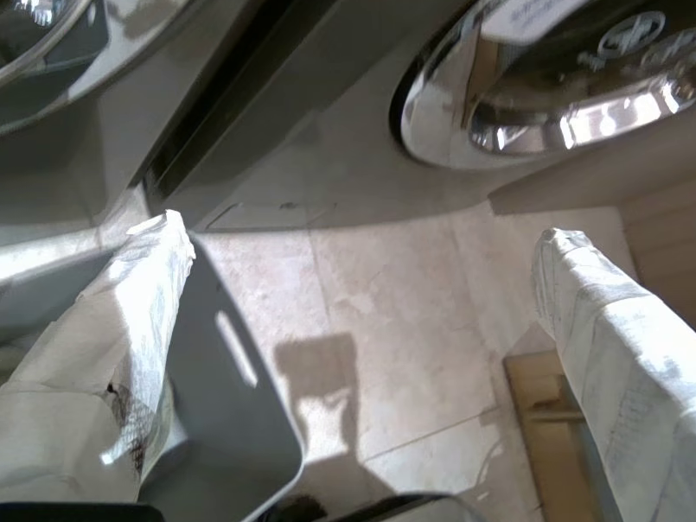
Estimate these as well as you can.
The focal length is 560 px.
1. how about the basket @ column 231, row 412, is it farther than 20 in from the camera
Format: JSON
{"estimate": true}
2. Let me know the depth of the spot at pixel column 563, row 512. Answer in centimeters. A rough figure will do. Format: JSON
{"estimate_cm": 106}
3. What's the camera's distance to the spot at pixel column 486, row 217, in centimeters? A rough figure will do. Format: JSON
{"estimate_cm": 122}
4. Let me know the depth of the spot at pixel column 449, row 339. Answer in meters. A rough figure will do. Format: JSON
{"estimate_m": 1.07}
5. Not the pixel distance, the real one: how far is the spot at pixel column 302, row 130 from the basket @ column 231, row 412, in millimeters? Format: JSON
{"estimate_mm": 313}
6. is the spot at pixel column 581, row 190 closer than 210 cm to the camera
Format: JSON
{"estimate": true}
